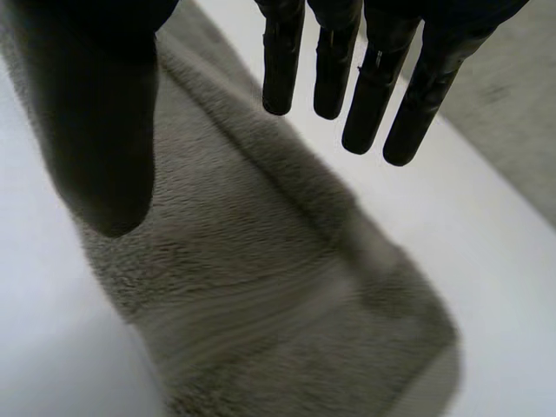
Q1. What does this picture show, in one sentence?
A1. It shows a dark robotic hand hovering over a greyish-brown towel on a white surface.

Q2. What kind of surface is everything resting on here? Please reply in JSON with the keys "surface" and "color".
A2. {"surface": "smooth, flat surface", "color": "white"}

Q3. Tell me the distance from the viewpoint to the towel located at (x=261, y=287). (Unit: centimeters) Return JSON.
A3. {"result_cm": 20.4}

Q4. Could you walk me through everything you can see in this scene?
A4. A greyish-brown, fuzzy towel with a smooth woven band lies folded across a white surface. Dark robotic fingers reach in from the top of the view, with a thicker one at the left. A mottled grey area is visible beyond the white surface, and the picture is somewhat blurry.

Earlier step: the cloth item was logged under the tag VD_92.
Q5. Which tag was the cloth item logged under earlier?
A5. It was logged under the tag VD_92.

